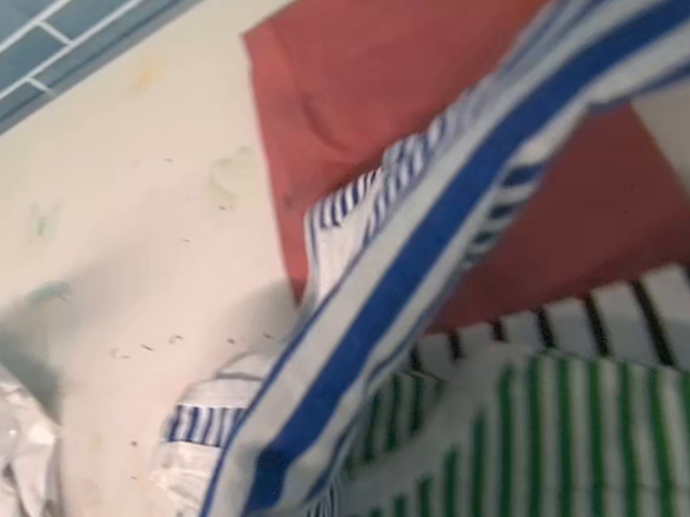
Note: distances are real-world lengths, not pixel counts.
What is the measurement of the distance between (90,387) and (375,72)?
28.4 centimetres

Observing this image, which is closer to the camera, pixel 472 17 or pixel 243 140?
pixel 472 17

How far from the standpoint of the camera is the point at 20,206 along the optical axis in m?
0.520

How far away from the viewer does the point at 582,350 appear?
26.9 cm

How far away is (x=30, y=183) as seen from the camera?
1.711 feet

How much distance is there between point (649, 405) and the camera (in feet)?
0.779

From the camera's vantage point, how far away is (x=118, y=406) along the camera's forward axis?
416mm

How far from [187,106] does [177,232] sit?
0.319ft

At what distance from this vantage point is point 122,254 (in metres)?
0.450

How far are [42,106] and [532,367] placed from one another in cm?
51.1

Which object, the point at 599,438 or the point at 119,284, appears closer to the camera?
the point at 599,438

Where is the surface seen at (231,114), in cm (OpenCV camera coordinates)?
(-8.4, -9.8, 44.1)

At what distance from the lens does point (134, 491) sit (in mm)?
391

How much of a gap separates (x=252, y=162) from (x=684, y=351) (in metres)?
0.265

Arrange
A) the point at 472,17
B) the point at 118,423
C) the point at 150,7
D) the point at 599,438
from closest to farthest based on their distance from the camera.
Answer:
1. the point at 599,438
2. the point at 472,17
3. the point at 118,423
4. the point at 150,7

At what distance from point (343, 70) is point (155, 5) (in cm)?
23.1

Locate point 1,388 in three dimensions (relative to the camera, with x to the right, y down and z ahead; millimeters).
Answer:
(-264, 95, 436)

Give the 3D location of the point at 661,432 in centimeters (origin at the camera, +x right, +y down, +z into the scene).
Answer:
(9.9, 5.2, 23.3)

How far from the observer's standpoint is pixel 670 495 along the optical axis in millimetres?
228

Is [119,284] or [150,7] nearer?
[119,284]

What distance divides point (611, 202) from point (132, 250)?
12.15 inches

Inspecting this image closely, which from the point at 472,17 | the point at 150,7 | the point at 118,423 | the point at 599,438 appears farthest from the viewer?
the point at 150,7

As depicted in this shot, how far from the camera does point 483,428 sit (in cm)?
25.6
